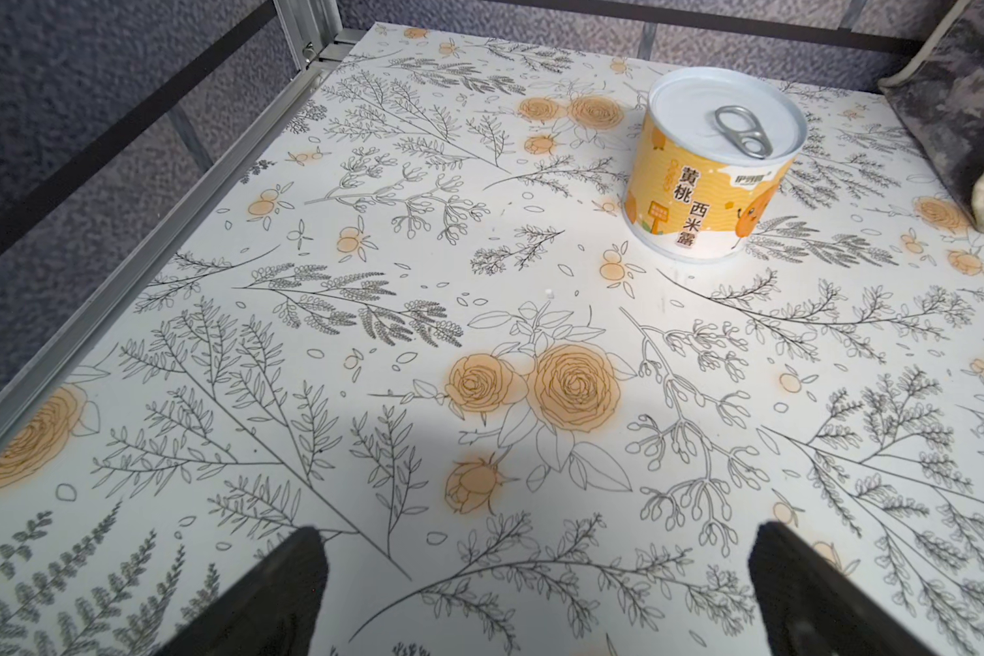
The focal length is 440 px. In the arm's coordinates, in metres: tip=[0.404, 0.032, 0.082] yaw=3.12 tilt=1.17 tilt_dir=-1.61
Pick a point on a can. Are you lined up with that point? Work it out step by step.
Can: at (711, 170)
Spot straight below the gripper: (525, 592)
Gap right in the image ≈ 0.080 m
Gap up in the image ≈ 0.143 m
Image right, in the arm's axes = (cos(yaw), sin(yaw)) = (cos(3.12), sin(3.12)) = (-1.000, 0.022)
Image up, in the arm's axes = (-sin(yaw), cos(yaw)) = (-0.022, -1.000)
Move = gap right · image right + gap up · image up = 0.080 · (-1.000, 0.022) + 0.143 · (-0.022, -1.000) = (-0.083, -0.141) m
Target = tip + move = (0.404, 0.032) + (-0.083, -0.141) = (0.321, -0.109) m
Length of the move = √((-0.083)² + (-0.141)²) = 0.164 m
Lined up (within 0.02 m)? 0.164 ≥ 0.02, so no
